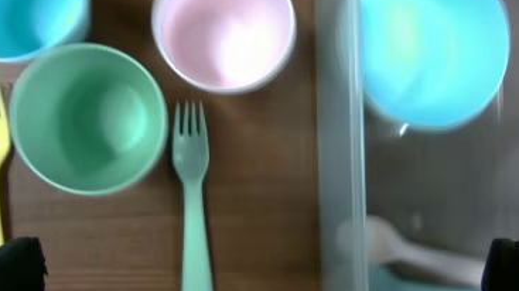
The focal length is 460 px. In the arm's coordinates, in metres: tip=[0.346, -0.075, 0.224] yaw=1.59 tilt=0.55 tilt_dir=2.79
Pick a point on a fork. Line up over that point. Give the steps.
Fork: pixel (188, 134)
Going straight down, the gripper lands at: (192, 163)
Offset right in the picture ~ -0.003 m
Offset up in the picture ~ 0.020 m
Picture right, in the arm's axes = (cos(yaw), sin(yaw)) = (cos(1.59), sin(1.59)) = (-0.019, 1.000)
Picture up, in the arm's axes = (-sin(yaw), cos(yaw)) = (-1.000, -0.019)
Move = offset right * picture right + offset up * picture up = -0.003 * (-0.019, 1.000) + 0.020 * (-1.000, -0.019) = (-0.020, -0.003) m
Goal = tip + move = (0.346, -0.075) + (-0.020, -0.003) = (0.326, -0.078) m
Distance to move = sqrt((-0.020)**2 + (-0.003)**2) = 0.02022 m
Lined up before the move (within 0.02 m)? 0.02022 >= 0.02, so no
